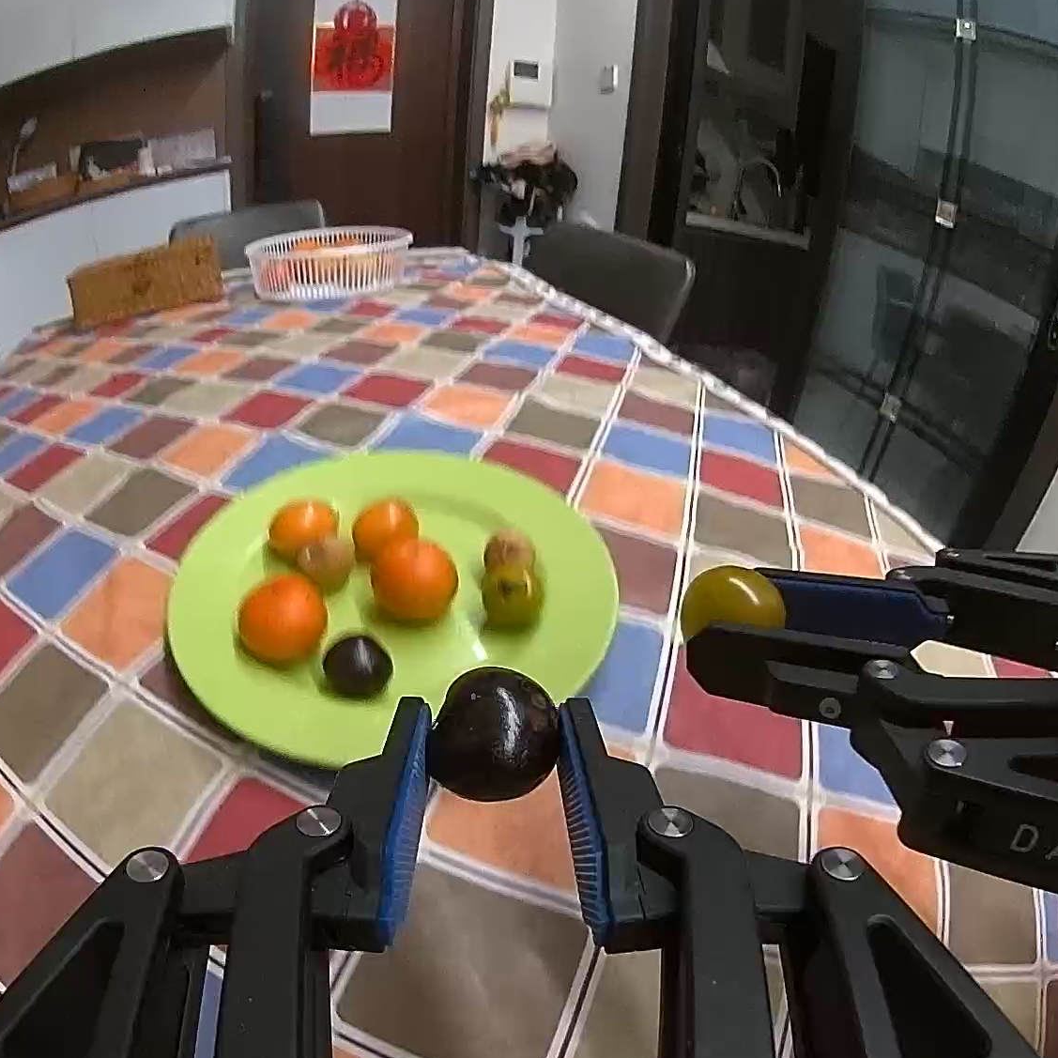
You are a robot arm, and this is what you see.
Tell me how far into the scene the green plate sits, measured from the camera.
A. 23.7 centimeters
B. 12.6 centimeters
C. 44.8 centimeters
D. 84.4 centimeters
Answer:
A
The green plate located at (555, 670) is how far from the green tomato located at (512, 594)?
A. 2.5 centimeters
B. 4.1 centimeters
C. 1.6 centimeters
D. 1.0 centimeters
Answer:
B
Could you check which is nearer to the camera, the dark purple plum or the checkered cloth?
A. the checkered cloth
B. the dark purple plum
Answer:
B
In terms of distance to the camera, which is greater: the green tomato or the woven box?
A. the woven box
B. the green tomato
Answer:
A
How far is it from the woven box located at (145, 282) over to the dark purple plum located at (494, 734)?
A. 91.8 centimeters
B. 51.5 centimeters
Answer:
A
